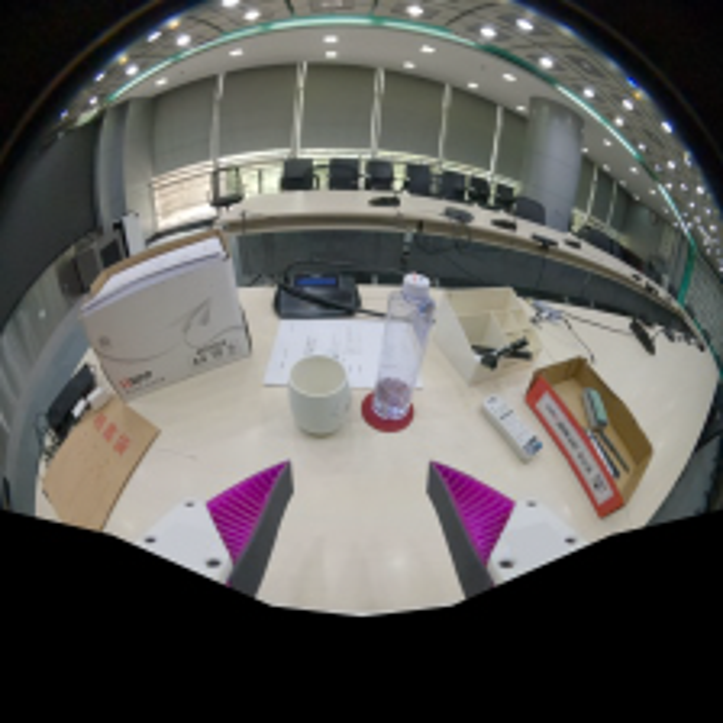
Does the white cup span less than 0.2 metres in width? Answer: Yes.
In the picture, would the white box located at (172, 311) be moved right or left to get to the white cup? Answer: right
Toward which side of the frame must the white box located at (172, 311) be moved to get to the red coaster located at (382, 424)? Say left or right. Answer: right
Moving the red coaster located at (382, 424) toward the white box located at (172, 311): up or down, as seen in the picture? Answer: up
